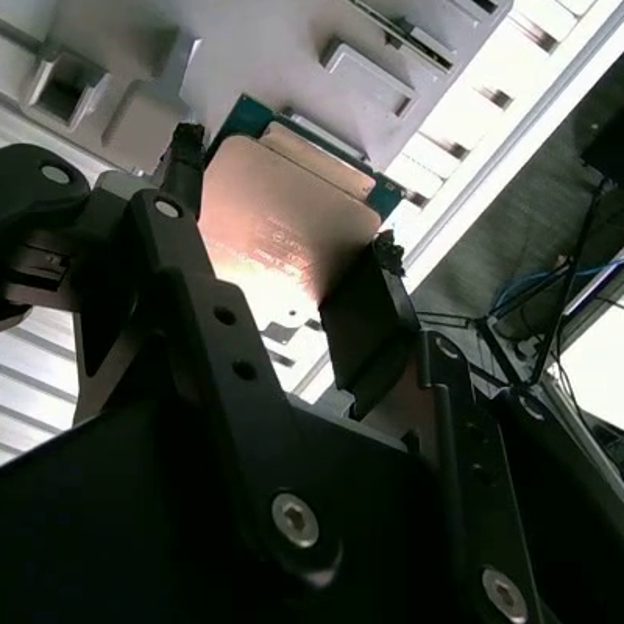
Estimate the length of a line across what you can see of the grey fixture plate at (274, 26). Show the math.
Actual size: about 25.1 cm
Edges: (53, 25), (495, 28)
Size in the image = sqrt((495 - 53)^2 + (28 - 25)^2) = 442 px
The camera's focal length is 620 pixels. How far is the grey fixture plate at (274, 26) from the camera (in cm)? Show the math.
Distance from the camera = focal length * actual size / size in the image = 620 * 25.1 / 442 = 35.2 cm
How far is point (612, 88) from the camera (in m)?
1.212
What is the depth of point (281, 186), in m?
0.138
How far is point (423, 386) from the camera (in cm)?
10.4
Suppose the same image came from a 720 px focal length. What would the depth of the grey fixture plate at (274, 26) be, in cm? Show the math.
Distance from the camera = focal length * actual size / size in the image = 720 * 25.1 / 442 = 40.9 cm
